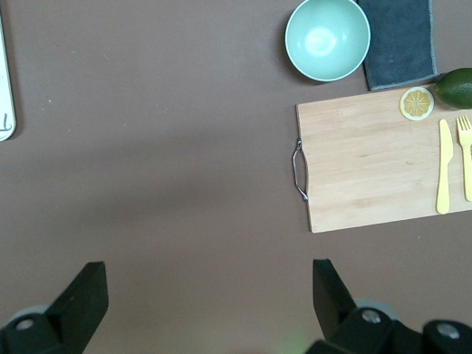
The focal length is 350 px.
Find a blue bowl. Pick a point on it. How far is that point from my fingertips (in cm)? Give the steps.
Where the fingertips would meet: pixel (210, 265), depth ≈ 16.4 cm
Blue bowl: pixel (327, 37), depth ≈ 58.5 cm
Ahead = object depth - fingertip depth = 58.5 - 16.4 = 42.1 cm
Right of the fingertips ≈ 16.7 cm
Down from the fingertips ≈ -22.8 cm
Total distance = sqrt(ahead^2 + right^2 + down^2) = sqrt(42.1^2 + 16.7^2 + (-22.8)^2) = 50.7 cm
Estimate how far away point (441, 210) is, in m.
0.630
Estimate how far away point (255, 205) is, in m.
0.632
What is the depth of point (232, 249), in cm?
64.3
